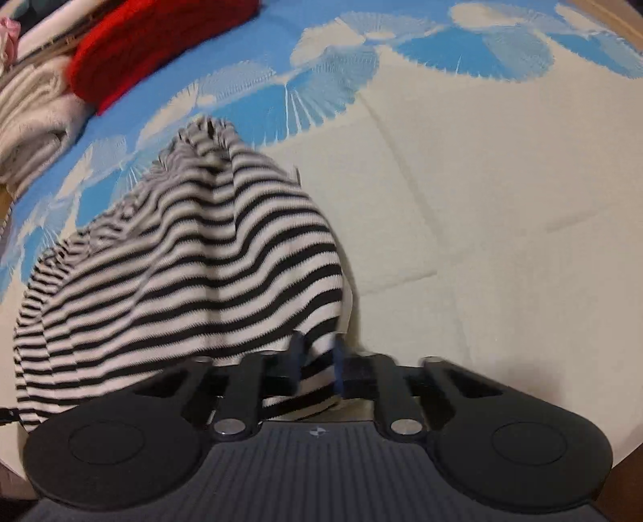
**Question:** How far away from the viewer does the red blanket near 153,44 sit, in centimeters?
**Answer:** ~53.3 centimeters

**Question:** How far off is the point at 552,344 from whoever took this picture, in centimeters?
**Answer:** ~14.2 centimeters

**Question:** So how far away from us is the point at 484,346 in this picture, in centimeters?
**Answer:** ~15.7 centimeters

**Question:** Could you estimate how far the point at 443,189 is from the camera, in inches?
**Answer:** ~8.4 inches

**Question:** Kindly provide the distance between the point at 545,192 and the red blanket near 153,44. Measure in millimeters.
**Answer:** ~888 millimeters

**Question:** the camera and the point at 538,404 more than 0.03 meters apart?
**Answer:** Yes

